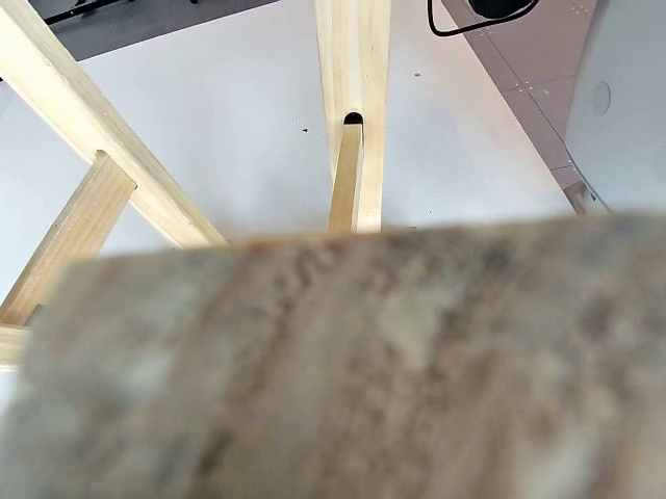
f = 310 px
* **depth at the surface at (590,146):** 9.1 in.
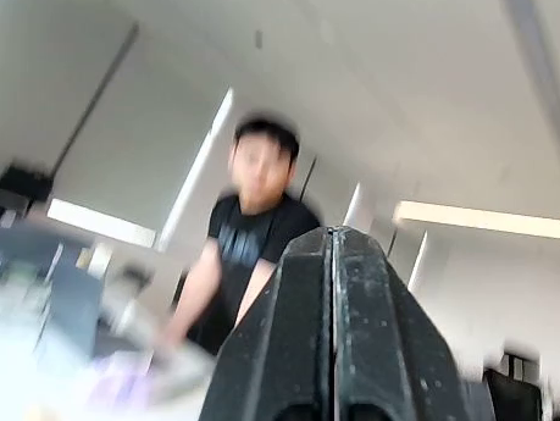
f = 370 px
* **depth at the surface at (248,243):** 46.9 in.
